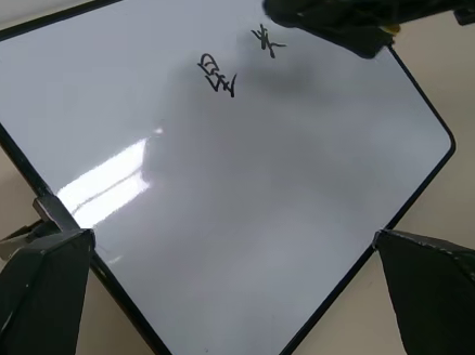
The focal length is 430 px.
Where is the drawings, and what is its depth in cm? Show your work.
Location: (216, 75)
Edge pixels: (199, 62), (234, 89)
Size in the image = √((234 - 199)² + (89 - 62)²) = 44 px
Real size ≈ 2.4 cm
Distance from the camera = focal length · real size / size in the image = 430 · 2.4 / 44 = 23.5 cm
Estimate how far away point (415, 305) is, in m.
0.087
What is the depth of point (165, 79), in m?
0.220
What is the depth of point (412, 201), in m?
0.276
